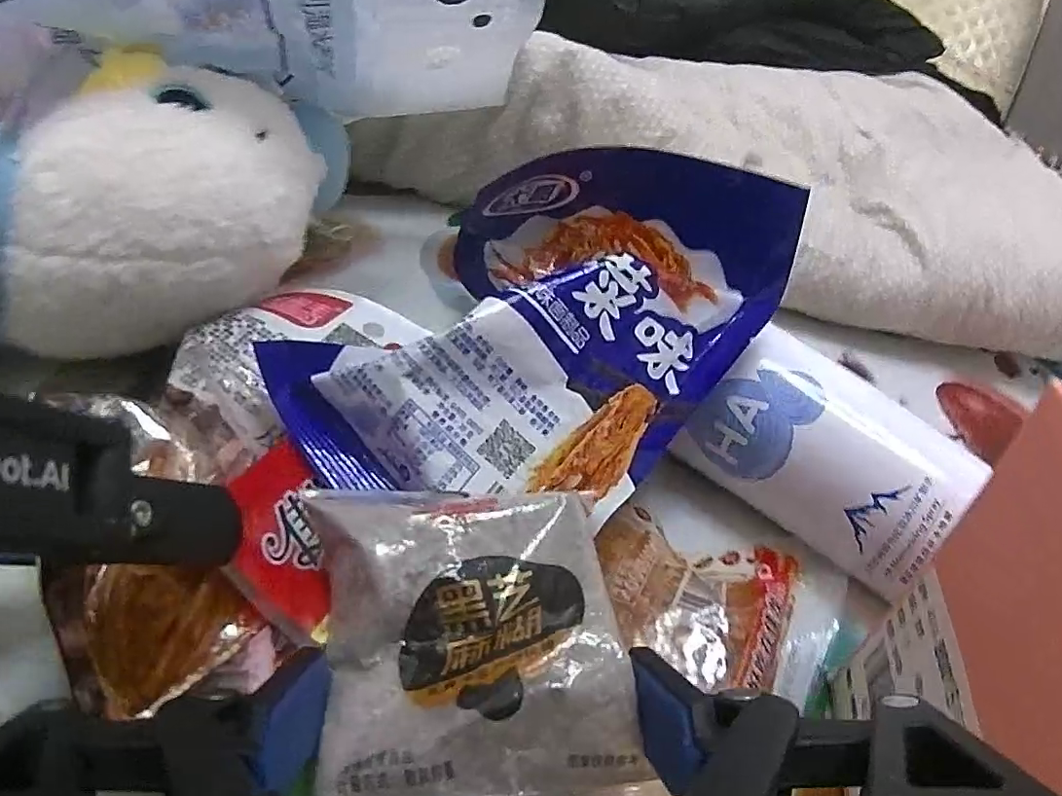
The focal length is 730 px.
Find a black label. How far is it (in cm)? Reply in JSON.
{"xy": [470, 627], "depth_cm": 14.1}
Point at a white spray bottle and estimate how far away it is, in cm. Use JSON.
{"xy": [830, 471], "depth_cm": 21.4}
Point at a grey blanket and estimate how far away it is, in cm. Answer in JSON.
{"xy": [850, 160], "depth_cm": 38.2}
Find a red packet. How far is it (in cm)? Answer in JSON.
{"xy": [277, 539], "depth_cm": 17.0}
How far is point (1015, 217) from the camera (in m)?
0.356
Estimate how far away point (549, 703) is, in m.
0.133
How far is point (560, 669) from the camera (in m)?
0.136
